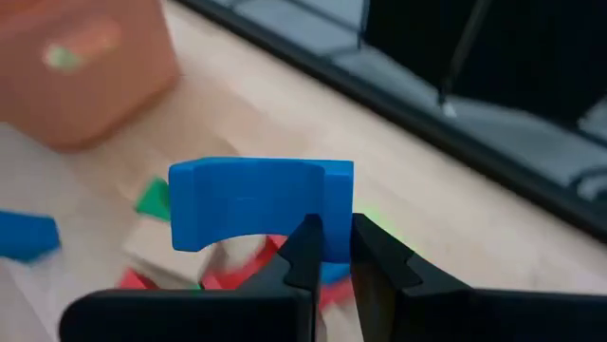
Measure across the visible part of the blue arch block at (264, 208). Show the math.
Physical size ≈ 6.2 cm
Endpoints: (170, 204), (351, 212)
Size in pixels = √((351 - 170)² + (212 - 204)²) = 181 px
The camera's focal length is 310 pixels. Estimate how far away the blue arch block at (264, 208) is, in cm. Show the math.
Depth = focal length × physical size / size in pixels = 310 × 6.2 / 181 = 10.6 cm
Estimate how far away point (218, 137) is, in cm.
29.1
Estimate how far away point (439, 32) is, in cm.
120.8
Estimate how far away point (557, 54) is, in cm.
106.4
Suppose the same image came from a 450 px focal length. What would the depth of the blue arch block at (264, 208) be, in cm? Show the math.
Depth = focal length × physical size / size in pixels = 450 × 6.2 / 181 = 15.4 cm
